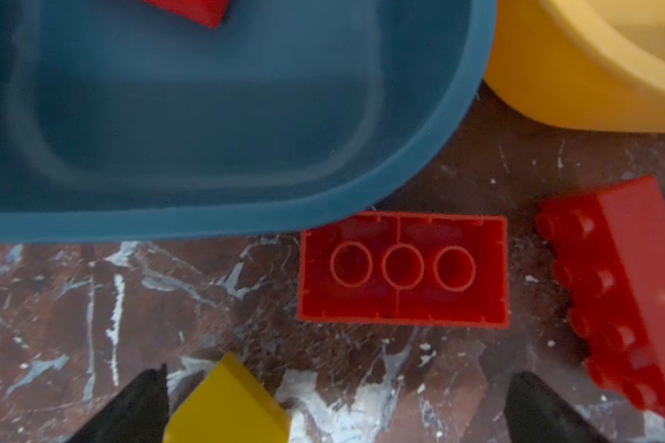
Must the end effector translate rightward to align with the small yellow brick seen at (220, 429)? No
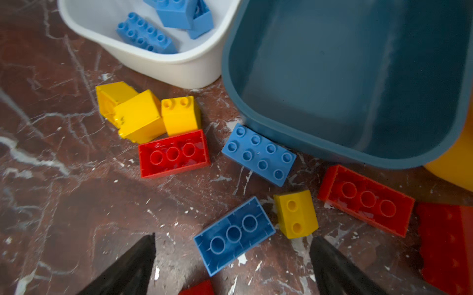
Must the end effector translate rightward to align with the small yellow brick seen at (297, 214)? Yes
